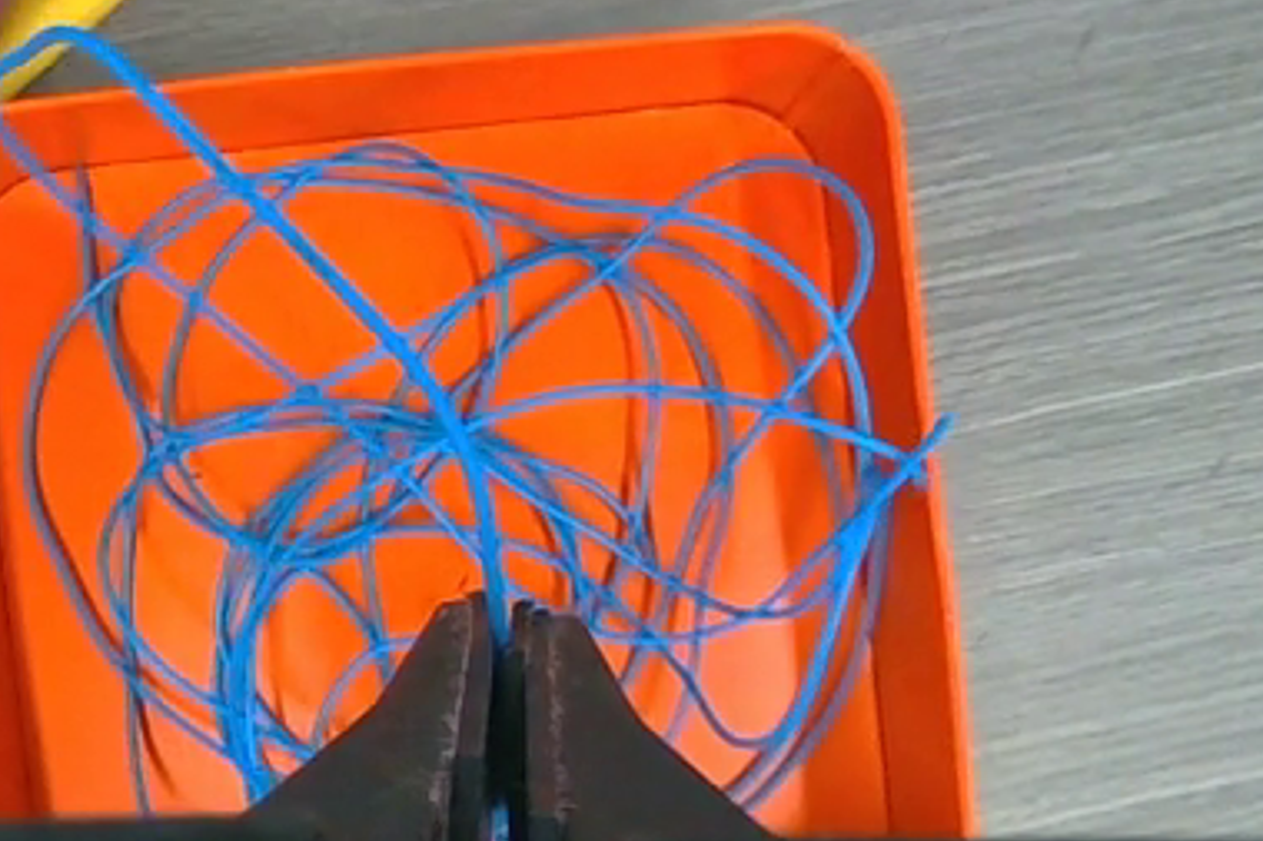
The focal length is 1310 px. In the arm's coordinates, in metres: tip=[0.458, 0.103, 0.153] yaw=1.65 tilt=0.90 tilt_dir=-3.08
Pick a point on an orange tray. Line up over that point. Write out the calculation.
Orange tray: pixel (8, 722)
Going straight down, the gripper lands at: (516, 647)
Error right in the picture ~ -0.103 m
Error up in the picture ~ -0.027 m
Picture right, in the arm's axes = (cos(yaw), sin(yaw)) = (cos(1.65), sin(1.65)) = (-0.079, 0.997)
Picture up, in the arm's axes = (-sin(yaw), cos(yaw)) = (-0.997, -0.079)
Move = error right * picture right + error up * picture up = -0.103 * (-0.079, 0.997) + (-0.027) * (-0.997, -0.079) = (0.035, -0.101) m
New position = tip + move = (0.458, 0.103) + (0.035, -0.101) = (0.493, 0.002) m
Length of the move = sqrt(0.035**2 + (-0.101)**2) = 0.107 m
Lined up before moving (within 0.02 m)? 0.107 >= 0.02, so no
